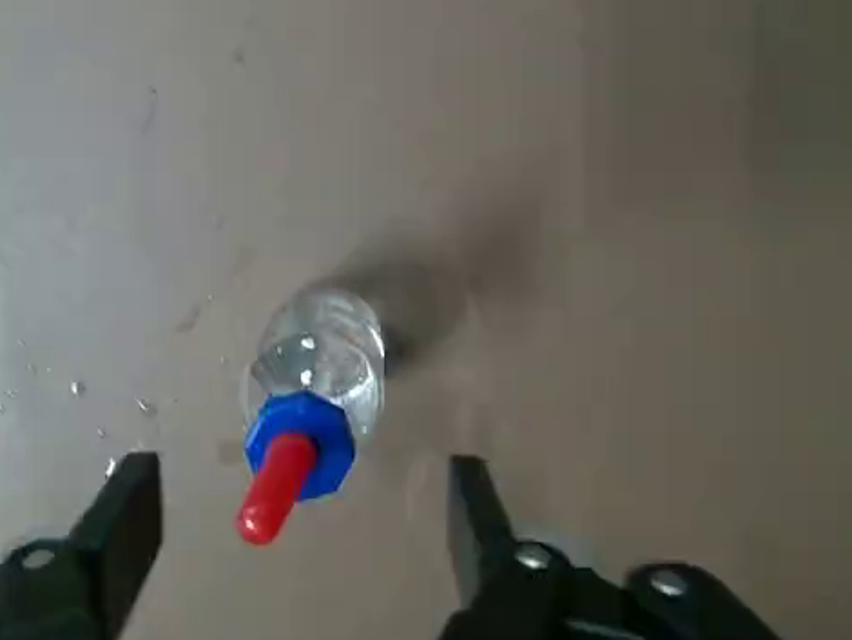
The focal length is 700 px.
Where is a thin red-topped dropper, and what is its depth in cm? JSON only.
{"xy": [290, 457], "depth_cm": 21.2}
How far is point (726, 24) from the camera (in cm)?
29.7
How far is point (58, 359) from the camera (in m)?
0.34
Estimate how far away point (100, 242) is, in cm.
32.4
